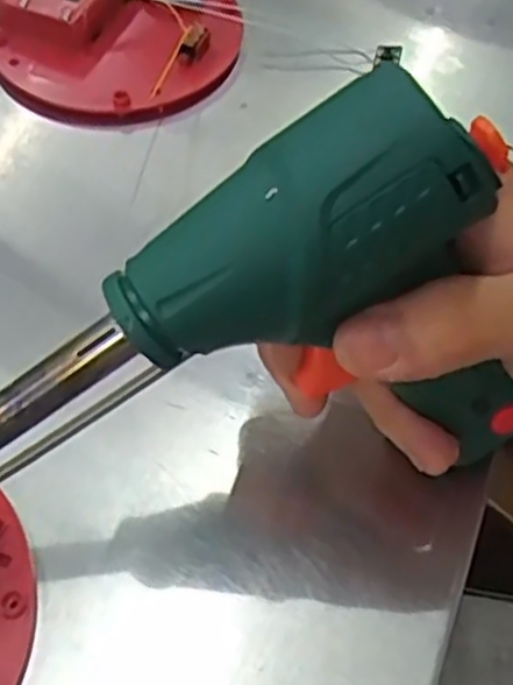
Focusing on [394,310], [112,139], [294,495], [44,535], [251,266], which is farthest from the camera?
[44,535]

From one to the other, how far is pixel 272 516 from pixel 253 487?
0.015 meters

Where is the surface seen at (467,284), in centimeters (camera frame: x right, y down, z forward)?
(5.1, -1.4, 20.5)

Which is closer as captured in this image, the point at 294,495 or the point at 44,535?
the point at 294,495

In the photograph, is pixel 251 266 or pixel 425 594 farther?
pixel 425 594

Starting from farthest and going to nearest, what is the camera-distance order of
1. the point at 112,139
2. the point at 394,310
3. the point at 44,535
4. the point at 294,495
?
the point at 44,535 → the point at 112,139 → the point at 294,495 → the point at 394,310

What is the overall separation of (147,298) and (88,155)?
21.3 centimetres

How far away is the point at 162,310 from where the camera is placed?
7.42 inches

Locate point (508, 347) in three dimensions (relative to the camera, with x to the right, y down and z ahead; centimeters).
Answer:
(6.1, 0.1, 20.4)

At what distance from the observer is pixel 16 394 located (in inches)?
8.00

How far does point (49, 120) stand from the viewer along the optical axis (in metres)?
0.379

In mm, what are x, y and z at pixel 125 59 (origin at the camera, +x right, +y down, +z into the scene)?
(-65, -140, 409)

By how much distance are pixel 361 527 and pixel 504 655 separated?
0.277 feet

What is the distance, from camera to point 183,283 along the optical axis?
18.7cm

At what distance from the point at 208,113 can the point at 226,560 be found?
0.205 meters

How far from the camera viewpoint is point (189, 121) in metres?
0.391

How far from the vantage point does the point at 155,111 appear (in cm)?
38.0

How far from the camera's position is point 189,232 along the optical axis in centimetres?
19.1

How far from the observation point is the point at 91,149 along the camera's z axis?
0.379 meters

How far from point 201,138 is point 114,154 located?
0.041 meters

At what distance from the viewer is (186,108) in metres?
0.395

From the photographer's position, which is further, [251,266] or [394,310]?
[394,310]

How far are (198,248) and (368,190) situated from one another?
1.56 inches
